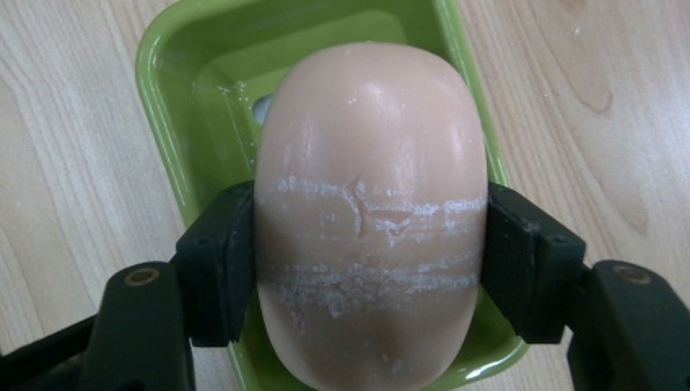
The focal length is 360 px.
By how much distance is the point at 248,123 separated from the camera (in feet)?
0.407

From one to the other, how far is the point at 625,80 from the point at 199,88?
0.157 meters

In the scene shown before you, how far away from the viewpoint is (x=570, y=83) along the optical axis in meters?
0.134

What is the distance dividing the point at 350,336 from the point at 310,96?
0.054 meters

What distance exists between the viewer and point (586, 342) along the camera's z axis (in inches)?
2.61

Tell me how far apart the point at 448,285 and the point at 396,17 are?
0.084 meters

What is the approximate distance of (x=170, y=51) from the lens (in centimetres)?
10.0

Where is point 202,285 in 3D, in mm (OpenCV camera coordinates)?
(-27, 17, 68)

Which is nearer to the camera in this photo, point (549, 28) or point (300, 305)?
point (300, 305)

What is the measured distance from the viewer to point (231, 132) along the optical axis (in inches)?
4.81

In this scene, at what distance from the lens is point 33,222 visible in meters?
0.131

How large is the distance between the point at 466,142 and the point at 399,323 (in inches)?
1.69

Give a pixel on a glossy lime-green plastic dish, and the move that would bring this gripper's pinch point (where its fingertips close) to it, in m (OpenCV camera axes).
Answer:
(191, 98), offset (-0.057, -0.037, 0.000)

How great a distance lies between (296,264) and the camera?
0.262ft

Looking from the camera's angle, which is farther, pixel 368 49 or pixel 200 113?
pixel 200 113

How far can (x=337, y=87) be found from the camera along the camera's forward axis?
76 mm

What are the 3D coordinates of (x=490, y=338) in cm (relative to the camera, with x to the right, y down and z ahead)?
(4.4, 4.3, 10.6)

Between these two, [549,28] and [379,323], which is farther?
[549,28]
